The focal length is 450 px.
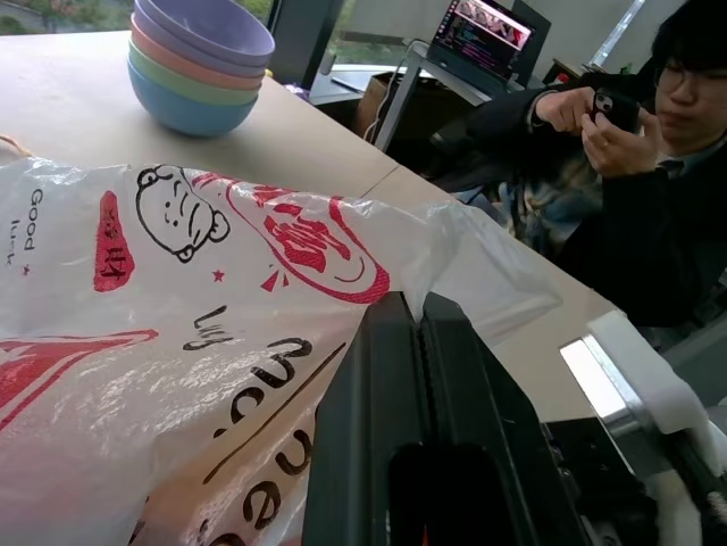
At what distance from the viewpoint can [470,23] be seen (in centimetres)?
132.1

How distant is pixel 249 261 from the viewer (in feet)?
0.444

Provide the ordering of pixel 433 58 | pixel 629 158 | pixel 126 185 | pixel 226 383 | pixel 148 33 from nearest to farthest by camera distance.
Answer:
pixel 226 383 → pixel 126 185 → pixel 148 33 → pixel 629 158 → pixel 433 58

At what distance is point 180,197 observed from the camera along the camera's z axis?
0.501 feet

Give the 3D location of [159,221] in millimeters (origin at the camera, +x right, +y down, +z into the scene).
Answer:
(-68, -19, 152)

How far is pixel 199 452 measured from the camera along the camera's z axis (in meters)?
0.092

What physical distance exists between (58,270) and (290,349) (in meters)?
0.110

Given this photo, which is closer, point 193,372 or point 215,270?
point 193,372

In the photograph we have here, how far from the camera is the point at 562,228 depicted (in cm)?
86.3

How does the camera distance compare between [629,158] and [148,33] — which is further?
[629,158]

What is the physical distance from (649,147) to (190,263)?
2.163 ft

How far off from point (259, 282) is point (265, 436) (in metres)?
0.049

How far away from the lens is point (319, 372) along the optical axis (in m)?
0.104

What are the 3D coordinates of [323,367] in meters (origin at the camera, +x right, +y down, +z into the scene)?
(-0.009, 0.021, 0.105)

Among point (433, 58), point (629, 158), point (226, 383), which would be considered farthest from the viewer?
point (433, 58)

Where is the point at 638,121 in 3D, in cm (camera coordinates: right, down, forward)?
(37.4, -21.0, 59.8)

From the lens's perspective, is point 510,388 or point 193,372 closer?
point 510,388

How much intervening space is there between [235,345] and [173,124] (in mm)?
386

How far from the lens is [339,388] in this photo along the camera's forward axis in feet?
0.232

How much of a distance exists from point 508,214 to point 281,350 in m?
0.875

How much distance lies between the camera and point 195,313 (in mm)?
132

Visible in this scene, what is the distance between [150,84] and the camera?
15.71 inches

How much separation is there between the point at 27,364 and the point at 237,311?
5.2 cm
